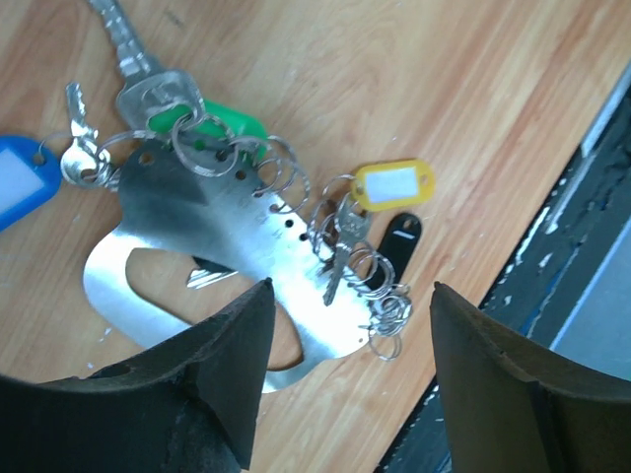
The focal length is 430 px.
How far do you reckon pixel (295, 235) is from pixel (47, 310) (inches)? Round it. I get 4 inches.
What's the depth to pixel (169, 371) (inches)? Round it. Somewhere near 3 inches.
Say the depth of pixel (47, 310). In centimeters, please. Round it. It's about 16 centimeters away.
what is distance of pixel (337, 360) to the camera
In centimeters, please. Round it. Approximately 24 centimeters.
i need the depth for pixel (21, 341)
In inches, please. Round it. 6 inches from the camera.
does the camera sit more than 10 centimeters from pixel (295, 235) Yes.
